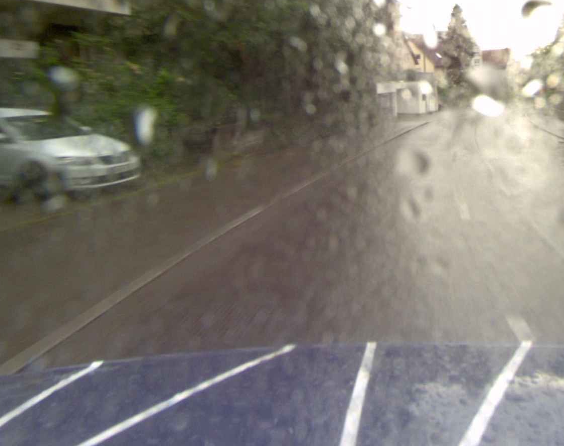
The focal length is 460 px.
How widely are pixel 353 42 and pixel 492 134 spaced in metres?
10.3

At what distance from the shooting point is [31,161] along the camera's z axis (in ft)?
27.4

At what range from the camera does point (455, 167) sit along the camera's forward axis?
37.6 feet

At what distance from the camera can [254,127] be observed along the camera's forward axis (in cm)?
1325

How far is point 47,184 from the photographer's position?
8.19m

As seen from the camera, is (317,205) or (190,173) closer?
(317,205)

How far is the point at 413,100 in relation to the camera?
145ft

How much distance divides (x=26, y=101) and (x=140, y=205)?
175 inches

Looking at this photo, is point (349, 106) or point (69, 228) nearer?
point (69, 228)

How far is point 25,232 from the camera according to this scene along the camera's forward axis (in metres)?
7.23

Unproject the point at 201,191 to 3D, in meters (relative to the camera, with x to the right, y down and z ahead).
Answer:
(-1.49, -0.67, 9.64)

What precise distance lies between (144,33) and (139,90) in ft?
25.9

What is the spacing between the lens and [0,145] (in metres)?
8.54

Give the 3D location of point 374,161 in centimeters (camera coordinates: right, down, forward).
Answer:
(277, -174, 1328)

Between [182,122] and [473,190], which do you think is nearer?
[473,190]

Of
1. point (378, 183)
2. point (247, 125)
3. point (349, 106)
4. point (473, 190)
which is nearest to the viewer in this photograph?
point (473, 190)

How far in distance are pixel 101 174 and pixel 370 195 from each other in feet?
15.3

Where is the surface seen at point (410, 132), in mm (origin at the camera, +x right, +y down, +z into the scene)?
(6926, -4636, 23392)

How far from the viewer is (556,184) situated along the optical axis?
8.54 m

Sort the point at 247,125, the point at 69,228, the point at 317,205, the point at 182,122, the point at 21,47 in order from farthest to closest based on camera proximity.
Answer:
the point at 247,125
the point at 182,122
the point at 21,47
the point at 317,205
the point at 69,228

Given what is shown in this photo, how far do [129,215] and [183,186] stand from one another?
2502mm

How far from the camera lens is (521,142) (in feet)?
55.0

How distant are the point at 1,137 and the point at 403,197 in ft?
22.6
